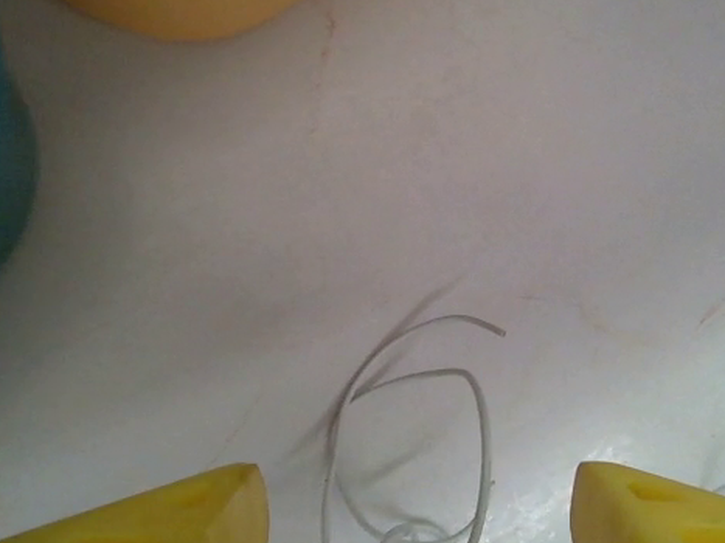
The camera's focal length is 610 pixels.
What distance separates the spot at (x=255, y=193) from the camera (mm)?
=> About 165 millimetres
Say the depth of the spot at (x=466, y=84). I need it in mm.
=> About 179 millimetres
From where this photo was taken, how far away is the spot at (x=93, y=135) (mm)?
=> About 158 millimetres
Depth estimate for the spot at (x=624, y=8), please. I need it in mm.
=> About 191 millimetres
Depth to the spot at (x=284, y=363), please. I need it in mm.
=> About 165 millimetres
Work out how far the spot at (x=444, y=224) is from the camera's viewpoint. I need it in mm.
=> About 176 millimetres
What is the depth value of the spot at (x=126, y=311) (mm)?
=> About 158 millimetres
